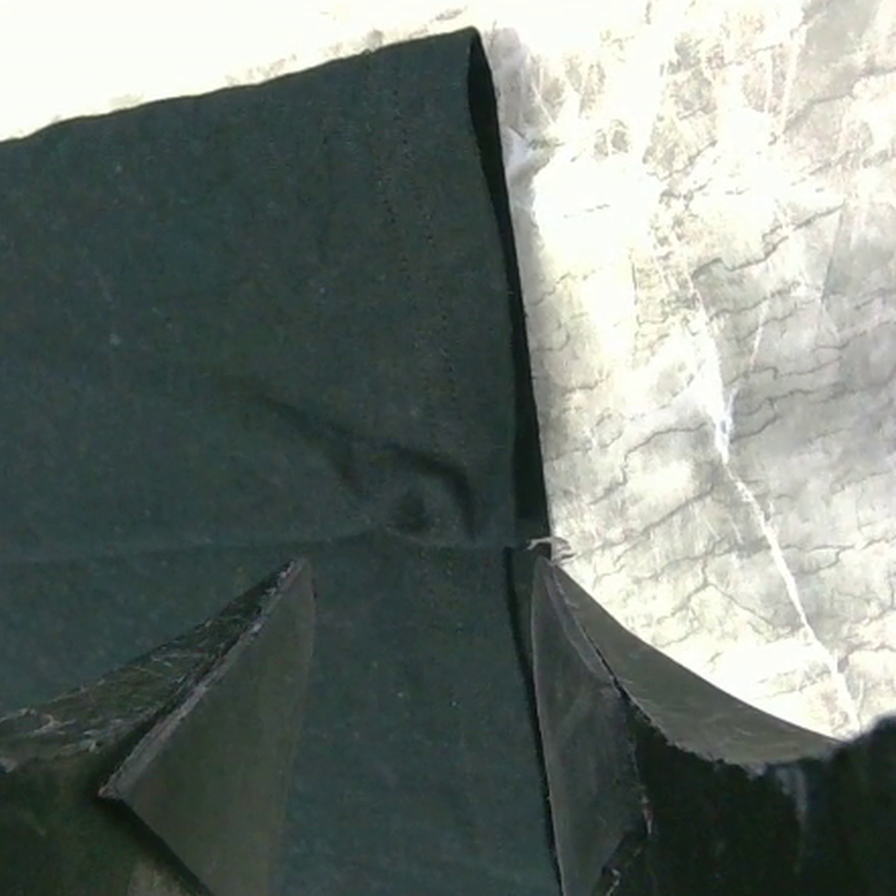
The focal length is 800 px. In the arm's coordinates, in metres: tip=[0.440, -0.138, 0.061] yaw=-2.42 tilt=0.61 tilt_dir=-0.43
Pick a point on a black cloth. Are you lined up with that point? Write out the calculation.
Black cloth: at (118, 363)
Where the gripper would land if it went straight down: (468, 515)
Offset right in the image ~ -0.088 m
Offset up in the image ~ 0.031 m
Image right, in the arm's axes = (cos(yaw), sin(yaw)) = (cos(-2.42), sin(-2.42)) = (-0.751, -0.661)
Image up, in the arm's axes = (-sin(yaw), cos(yaw)) = (0.661, -0.751)
Move = offset right * image right + offset up * image up = -0.088 * (-0.751, -0.661) + 0.031 * (0.661, -0.751) = (0.087, 0.035) m
New position = tip + move = (0.440, -0.138) + (0.087, 0.035) = (0.527, -0.103) m
Distance to move = sqrt(0.087**2 + 0.035**2) = 0.094 m
Lined up (within 0.02 m)? 0.094 >= 0.02, so no
